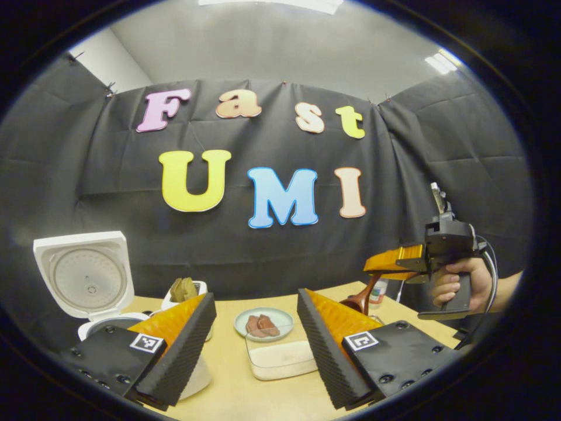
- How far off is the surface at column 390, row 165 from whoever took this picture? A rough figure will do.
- 92 centimetres.
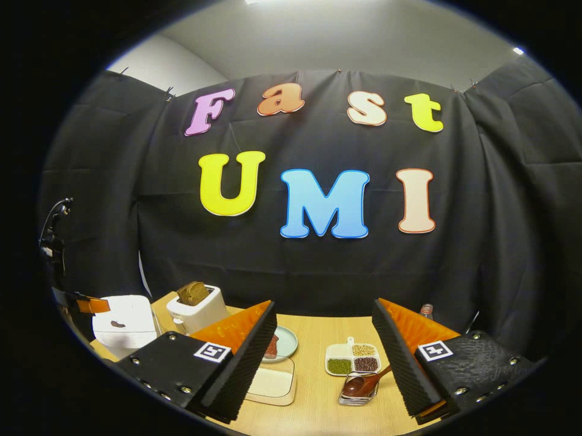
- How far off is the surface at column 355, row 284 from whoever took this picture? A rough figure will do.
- 71 centimetres.
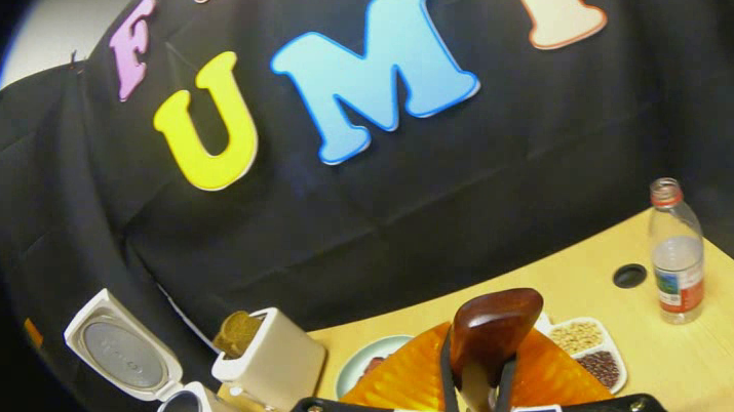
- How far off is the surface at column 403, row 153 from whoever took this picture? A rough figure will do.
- 62 centimetres.
